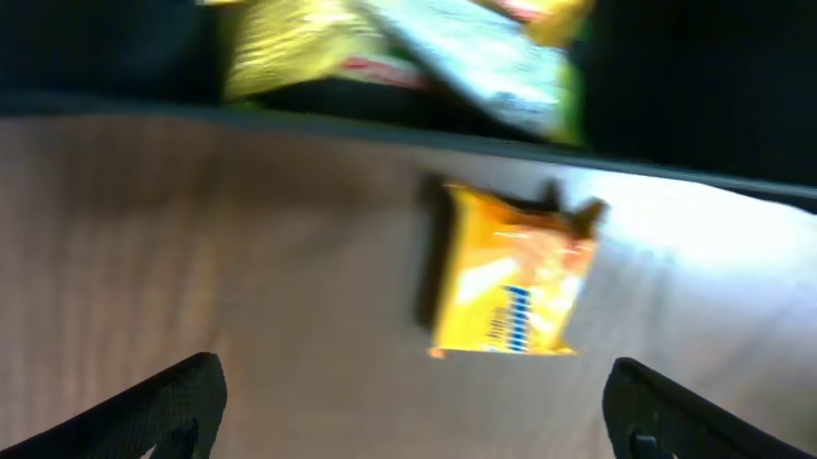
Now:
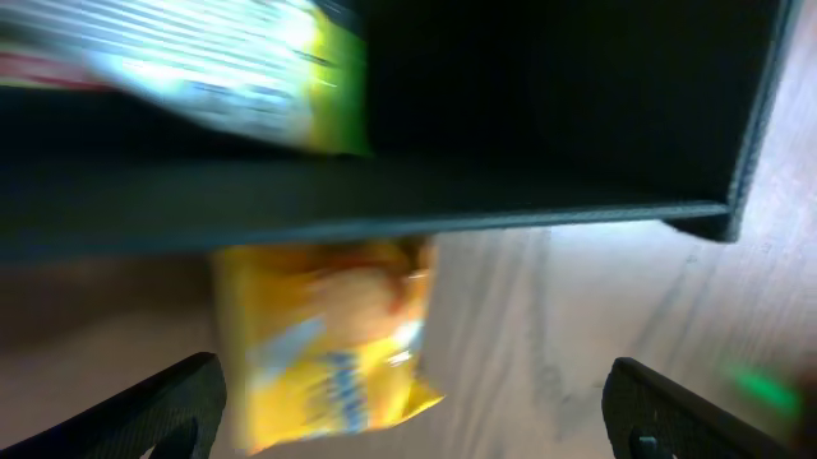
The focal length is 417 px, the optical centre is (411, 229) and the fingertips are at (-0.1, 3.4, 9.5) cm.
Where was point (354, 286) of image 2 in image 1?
[543, 240]
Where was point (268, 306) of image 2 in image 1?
[483, 242]
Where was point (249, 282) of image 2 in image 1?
[475, 222]
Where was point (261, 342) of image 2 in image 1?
[471, 268]
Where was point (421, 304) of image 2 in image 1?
[586, 265]
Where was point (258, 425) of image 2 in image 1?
[451, 331]
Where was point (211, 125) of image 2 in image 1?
[500, 117]
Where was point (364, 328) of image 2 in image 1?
[543, 273]
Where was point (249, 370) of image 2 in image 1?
[458, 287]
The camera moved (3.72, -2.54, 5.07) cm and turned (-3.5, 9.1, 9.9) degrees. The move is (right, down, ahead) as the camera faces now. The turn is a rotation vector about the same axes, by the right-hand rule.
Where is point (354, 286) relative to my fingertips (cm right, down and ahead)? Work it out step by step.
In image 1: (543, 240)
Lens distortion: small
Without the rotation = (543, 240) rotated by (3.5, -9.1, -9.9) degrees = (471, 198)
Shift in x = 471 − 354 = 117 px
Pixels from centre = 471 − 411 = 60 px
Depth = (focal length × move right − pixels from centre × move ahead) / shift = (417 × 3.72 − 60 × 5.07) / 117 = (1551.24 − 304.2) / 117 = 1247.04 / 117 = 10.7 cm
Right of the camera = (x − centre x) × depth / focal length = (354 − 411) × 10.7 / 417 = -1.5 cm
Down from the camera = (y − centre y) × depth / focal length = (286 − 229) × 10.7 / 417 = 1.5 cm
Offset = (right, down, depth) − fingertips = (-1.5, 1.5, 10.7) − (-0.1, 3.4, 9.5) = (-1.4, -1.9, 1.2) cm
If I closed now, would that point be between the fingertips? no
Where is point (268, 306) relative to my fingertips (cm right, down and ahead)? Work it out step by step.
In image 1: (483, 242)
Lens distortion: small
Without the rotation = (483, 242) rotated by (3.5, -9.1, -9.9) degrees = (415, 210)
Shift in x = 415 − 268 = 147 px
Pixels from centre = 415 − 411 = 4 px
Depth = (focal length × move right − pixels from centre × move ahead) / shift = (417 × 3.72 − 4 × 5.07) / 147 = (1551.24 − 20.28) / 147 = 1530.96 / 147 = 10.4 cm
Right of the camera = (x − centre x) × depth / focal length = (268 − 411) × 10.4 / 417 = -3.6 cm
Down from the camera = (y − centre y) × depth / focal length = (306 − 229) × 10.4 / 417 = 1.9 cm
Offset = (right, down, depth) − fingertips = (-3.6, 1.9, 10.4) − (-0.1, 3.4, 9.5) = (-3.5, -1.5, 0.9) cm
If I closed now, would that point be between the fingertips? maybe
